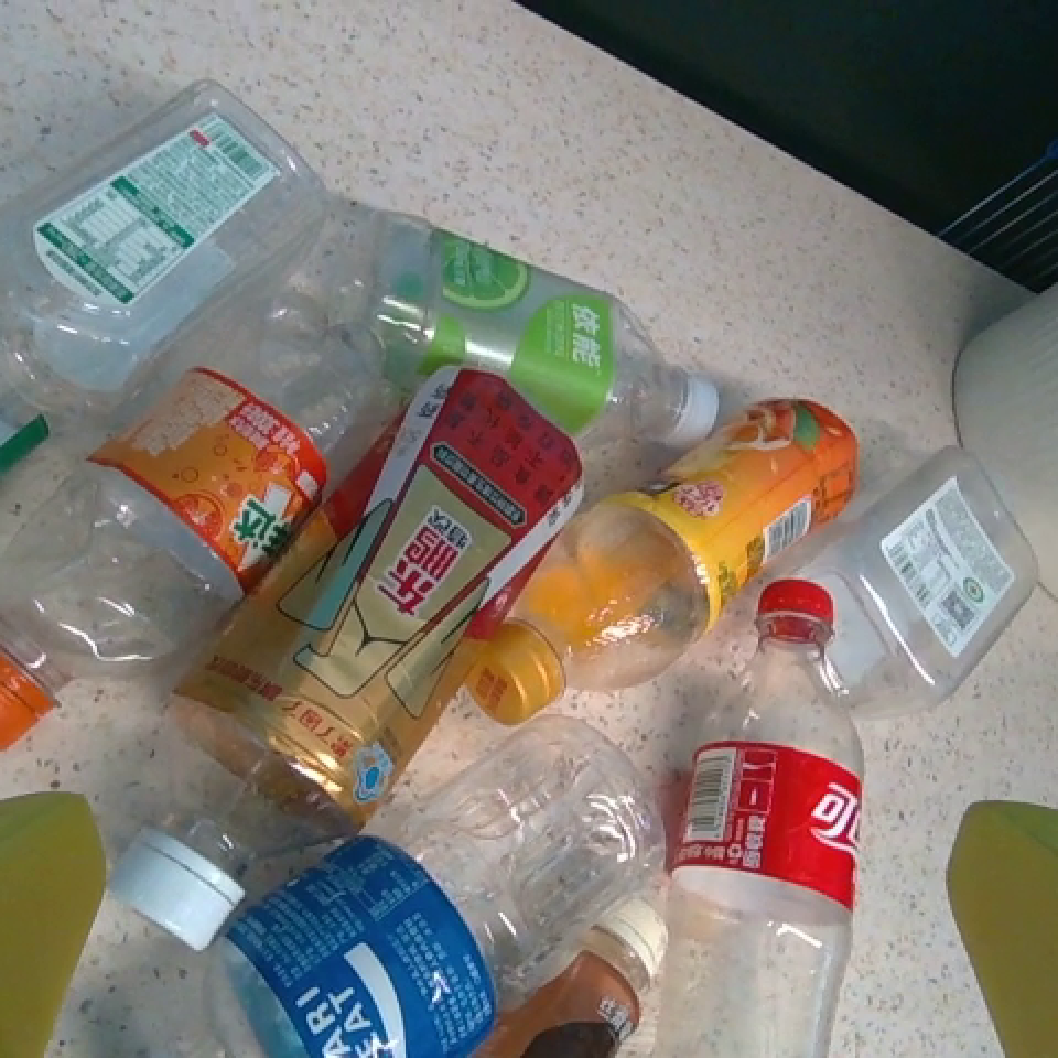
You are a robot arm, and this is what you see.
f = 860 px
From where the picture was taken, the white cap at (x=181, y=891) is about 20.0 centimeters away.
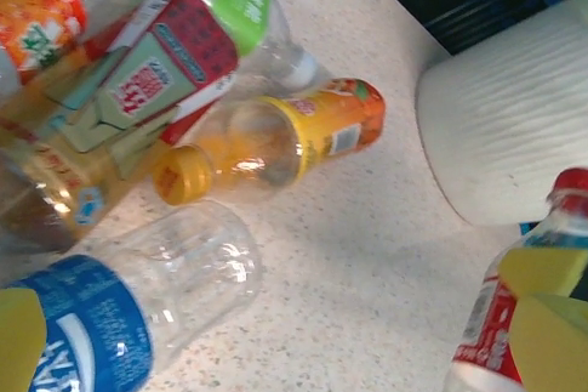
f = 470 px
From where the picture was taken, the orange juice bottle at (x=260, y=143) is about 28.0 centimeters away.
